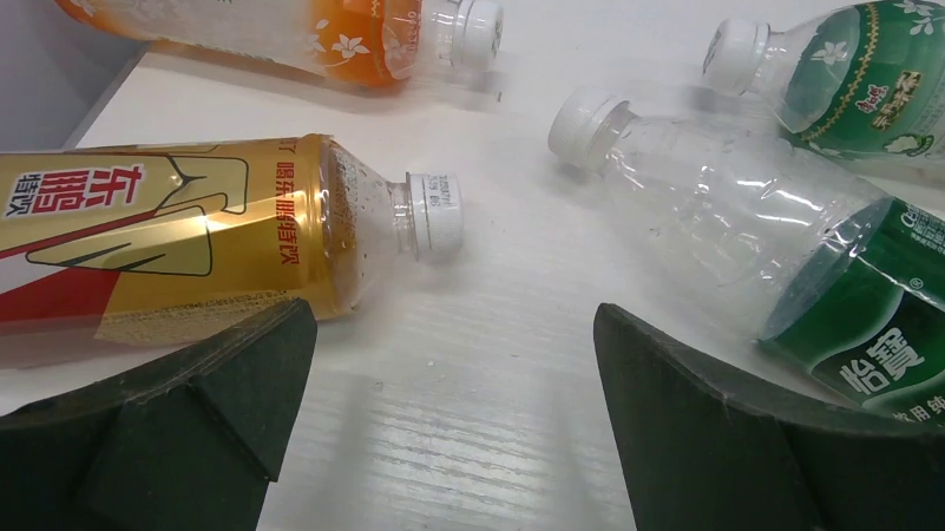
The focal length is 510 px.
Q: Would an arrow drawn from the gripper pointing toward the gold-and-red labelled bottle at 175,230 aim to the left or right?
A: left
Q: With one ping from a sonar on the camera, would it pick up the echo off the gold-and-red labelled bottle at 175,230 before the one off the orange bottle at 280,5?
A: yes
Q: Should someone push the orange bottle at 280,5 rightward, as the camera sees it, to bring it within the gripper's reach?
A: yes
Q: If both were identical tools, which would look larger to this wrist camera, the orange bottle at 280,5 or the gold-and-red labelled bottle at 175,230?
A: the gold-and-red labelled bottle
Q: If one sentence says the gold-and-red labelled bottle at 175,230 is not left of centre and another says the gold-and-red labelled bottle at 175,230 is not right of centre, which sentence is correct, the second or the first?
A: the second
